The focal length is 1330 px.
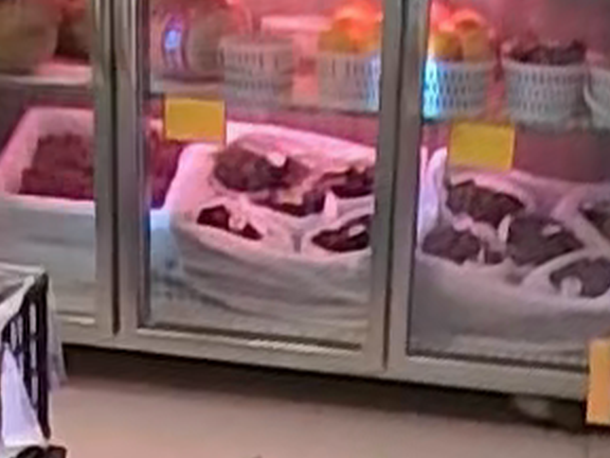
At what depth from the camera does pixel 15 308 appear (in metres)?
1.83

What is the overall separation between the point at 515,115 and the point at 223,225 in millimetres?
598

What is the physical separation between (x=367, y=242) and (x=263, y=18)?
0.62m

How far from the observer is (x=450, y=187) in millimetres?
2103

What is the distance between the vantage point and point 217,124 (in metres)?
2.12

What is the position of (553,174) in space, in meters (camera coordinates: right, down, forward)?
(0.380, -0.083, 2.014)

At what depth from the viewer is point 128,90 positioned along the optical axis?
2119 millimetres

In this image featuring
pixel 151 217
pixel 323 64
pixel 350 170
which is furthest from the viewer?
pixel 151 217

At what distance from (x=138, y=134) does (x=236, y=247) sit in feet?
0.92

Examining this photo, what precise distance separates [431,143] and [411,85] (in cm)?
10.5

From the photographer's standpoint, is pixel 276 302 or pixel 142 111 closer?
pixel 142 111

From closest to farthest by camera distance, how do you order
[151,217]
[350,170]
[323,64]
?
1. [323,64]
2. [350,170]
3. [151,217]

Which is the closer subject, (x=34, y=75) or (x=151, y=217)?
(x=34, y=75)

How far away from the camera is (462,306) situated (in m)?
2.31

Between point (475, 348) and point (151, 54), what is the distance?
0.82 m

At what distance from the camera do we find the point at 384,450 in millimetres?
2395

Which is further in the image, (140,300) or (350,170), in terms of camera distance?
(140,300)

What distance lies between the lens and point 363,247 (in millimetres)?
2285

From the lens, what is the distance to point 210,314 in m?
2.53

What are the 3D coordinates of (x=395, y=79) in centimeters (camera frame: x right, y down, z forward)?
(12.9, -21.4, 190.3)

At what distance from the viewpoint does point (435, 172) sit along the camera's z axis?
207.9 centimetres

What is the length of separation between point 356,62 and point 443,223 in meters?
0.44

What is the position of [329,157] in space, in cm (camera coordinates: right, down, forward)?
(3.9, -11.1, 209.7)
